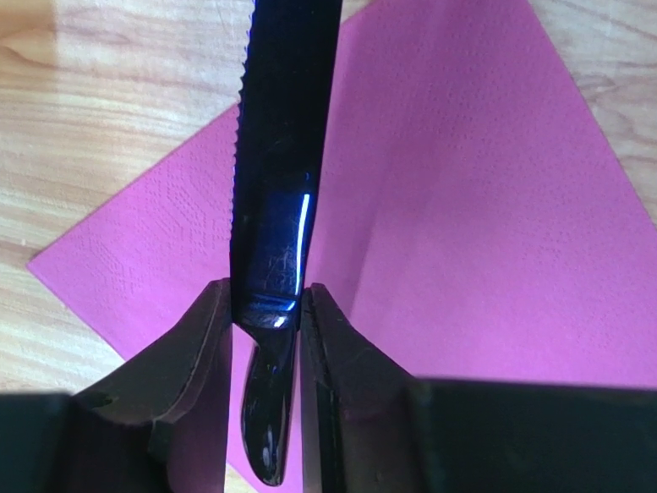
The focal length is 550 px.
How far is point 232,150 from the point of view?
0.546 ft

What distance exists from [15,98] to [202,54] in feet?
0.238

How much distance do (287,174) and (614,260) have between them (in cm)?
10.2

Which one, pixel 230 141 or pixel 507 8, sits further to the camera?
pixel 230 141

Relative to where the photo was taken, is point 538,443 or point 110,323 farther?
point 110,323

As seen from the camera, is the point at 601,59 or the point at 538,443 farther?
the point at 601,59

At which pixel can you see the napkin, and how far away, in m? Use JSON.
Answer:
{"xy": [490, 220], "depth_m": 0.165}

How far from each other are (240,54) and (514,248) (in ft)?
0.321

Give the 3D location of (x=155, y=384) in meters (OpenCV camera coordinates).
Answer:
(-0.026, 0.020, 0.079)

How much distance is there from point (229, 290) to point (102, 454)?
0.101 m

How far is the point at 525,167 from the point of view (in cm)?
15.4

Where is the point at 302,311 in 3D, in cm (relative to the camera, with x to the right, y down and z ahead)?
(-0.7, 1.5, 13.1)

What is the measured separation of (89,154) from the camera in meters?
0.179

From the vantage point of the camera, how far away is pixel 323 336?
10.4cm

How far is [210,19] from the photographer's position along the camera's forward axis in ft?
0.478

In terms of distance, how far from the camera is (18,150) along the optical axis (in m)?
0.183

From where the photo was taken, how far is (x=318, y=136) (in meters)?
0.115

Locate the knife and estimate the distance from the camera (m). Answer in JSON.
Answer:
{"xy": [288, 91], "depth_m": 0.110}

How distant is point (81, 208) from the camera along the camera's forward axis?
19.3cm
